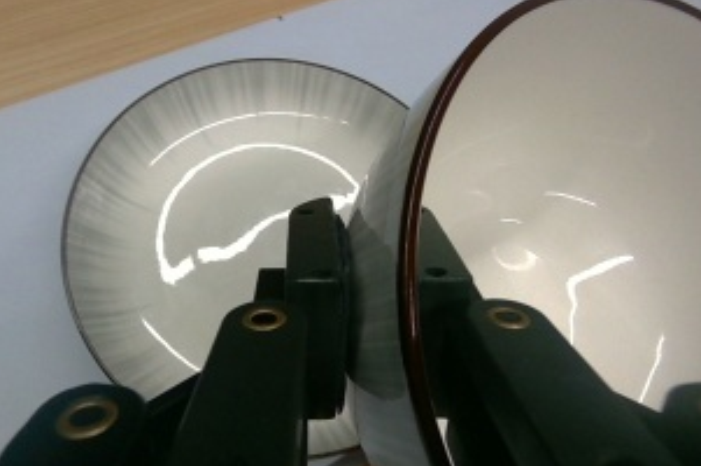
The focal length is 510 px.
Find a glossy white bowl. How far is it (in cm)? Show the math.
Position in the image: (257, 136)
Endpoints: (80, 325), (324, 68)
Size in the image = √((324 - 80)² + (325 - 68)²) = 354 px
Real size ≈ 16.0 cm
Distance = focal length · real size / size in the image = 510 · 16.0 / 354 = 23.1 cm
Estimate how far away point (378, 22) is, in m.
0.308
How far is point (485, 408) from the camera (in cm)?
6.3
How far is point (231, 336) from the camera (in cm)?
7.1
